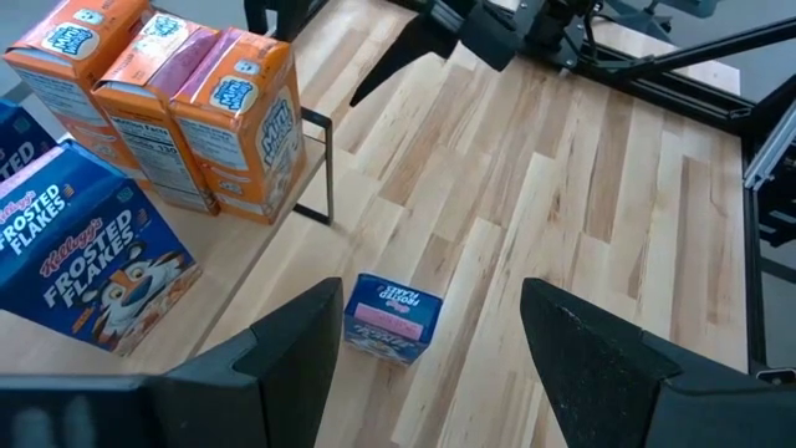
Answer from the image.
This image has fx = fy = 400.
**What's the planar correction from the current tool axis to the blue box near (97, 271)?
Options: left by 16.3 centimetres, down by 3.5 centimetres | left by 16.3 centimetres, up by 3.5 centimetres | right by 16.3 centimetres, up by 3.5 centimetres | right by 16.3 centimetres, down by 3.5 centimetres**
left by 16.3 centimetres, down by 3.5 centimetres

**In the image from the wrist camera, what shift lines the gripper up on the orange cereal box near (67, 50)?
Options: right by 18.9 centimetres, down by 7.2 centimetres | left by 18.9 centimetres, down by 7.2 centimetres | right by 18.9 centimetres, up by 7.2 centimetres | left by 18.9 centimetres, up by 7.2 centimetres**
left by 18.9 centimetres, up by 7.2 centimetres

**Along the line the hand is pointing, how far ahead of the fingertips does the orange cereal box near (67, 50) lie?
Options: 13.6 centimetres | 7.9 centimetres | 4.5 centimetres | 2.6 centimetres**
13.6 centimetres

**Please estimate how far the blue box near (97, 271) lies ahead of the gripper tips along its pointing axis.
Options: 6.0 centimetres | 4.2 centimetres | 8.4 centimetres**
8.4 centimetres

